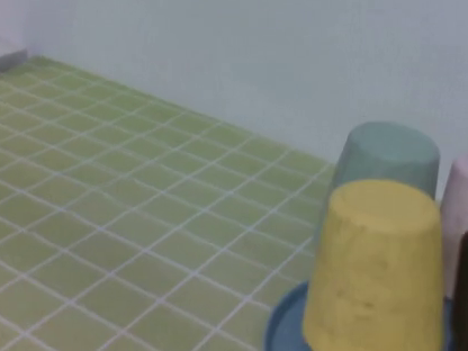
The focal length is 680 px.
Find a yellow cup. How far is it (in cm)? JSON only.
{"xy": [376, 284], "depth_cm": 34.5}
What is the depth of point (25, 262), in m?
0.528
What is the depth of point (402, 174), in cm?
40.2
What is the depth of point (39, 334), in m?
0.454
